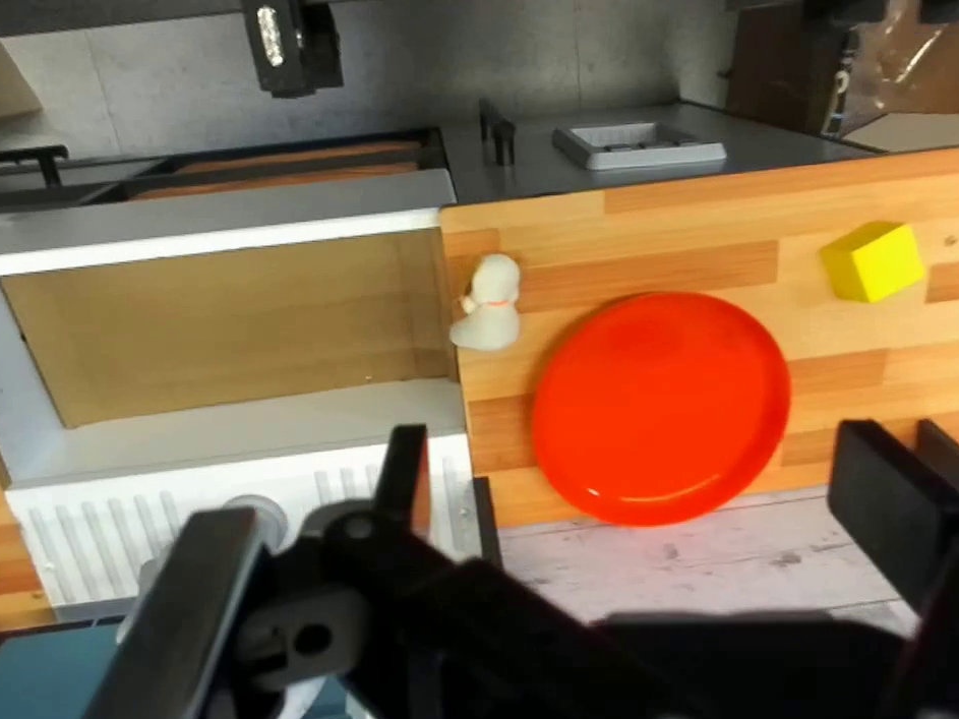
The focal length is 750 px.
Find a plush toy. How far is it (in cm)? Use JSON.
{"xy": [491, 305], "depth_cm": 44.8}
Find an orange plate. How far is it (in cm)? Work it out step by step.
Pixel: (659, 406)
Edge pixels: (531, 409), (789, 409)
Size in pixels = 789 - 531 = 258 px
Physical size ~ 17.6 cm
Distance from the camera = focal length * physical size / size in pixels = 750 * 17.6 / 258 = 51.2 cm
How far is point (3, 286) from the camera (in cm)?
54.8
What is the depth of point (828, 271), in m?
0.495
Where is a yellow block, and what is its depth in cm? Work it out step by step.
Pixel: (874, 260)
Edge pixels: (856, 228), (890, 295)
Size in pixels = sqrt((890 - 856)**2 + (295 - 228)**2) = 75 px
Physical size ~ 4.8 cm
Distance from the camera = focal length * physical size / size in pixels = 750 * 4.8 / 75 = 48.0 cm
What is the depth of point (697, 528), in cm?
56.8
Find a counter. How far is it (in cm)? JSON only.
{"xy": [670, 220], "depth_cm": 48.1}
